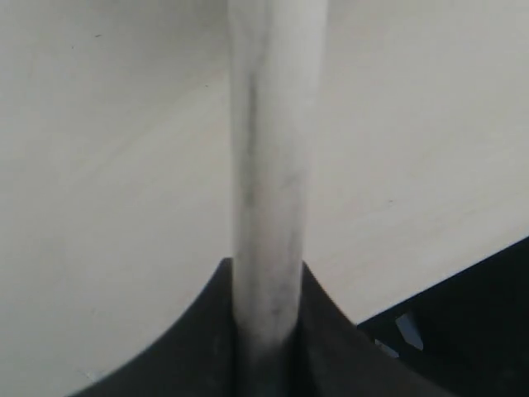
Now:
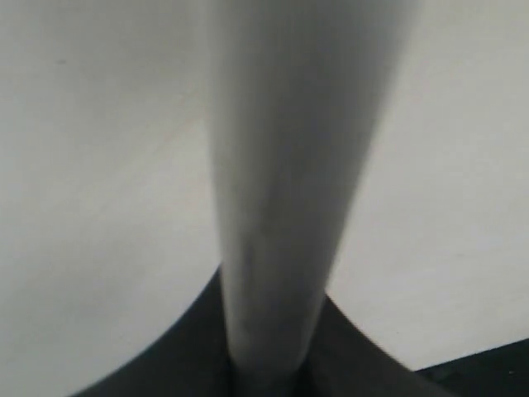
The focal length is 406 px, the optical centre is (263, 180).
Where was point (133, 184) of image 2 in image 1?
[132, 144]
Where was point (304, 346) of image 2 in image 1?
on the gripper
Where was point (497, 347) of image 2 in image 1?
[425, 289]
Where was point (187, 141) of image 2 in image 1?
[184, 104]
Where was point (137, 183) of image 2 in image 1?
[136, 142]
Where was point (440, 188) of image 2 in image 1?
[374, 141]
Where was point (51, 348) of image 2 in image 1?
[13, 334]
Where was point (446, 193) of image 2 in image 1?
[379, 144]
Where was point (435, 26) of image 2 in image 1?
[366, 17]
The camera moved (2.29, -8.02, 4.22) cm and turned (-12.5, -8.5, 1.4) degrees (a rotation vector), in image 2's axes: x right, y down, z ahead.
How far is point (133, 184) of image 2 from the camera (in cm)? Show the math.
Match in image 1: (132, 144)
Lens distortion: small
Corrected for the turn = (132, 144) rotated by (12.5, 8.5, -1.4) degrees = (190, 57)
Shift in y = 57 - 184 = -127 px
Pixels from centre = 57 - 180 = -123 px
Depth = (focal length * move down - pixels from centre * move ahead) / shift = (406 * (-8.02) - (-123) * 4.22) / (-127) = (-3256.12 - (-519.06)) / (-127) = -2737.06 / (-127) = 21.6 cm
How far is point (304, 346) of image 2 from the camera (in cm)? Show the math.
Match in image 1: it moves with the camera, so can't triangulate
Depth by eye ~ 7.7 cm
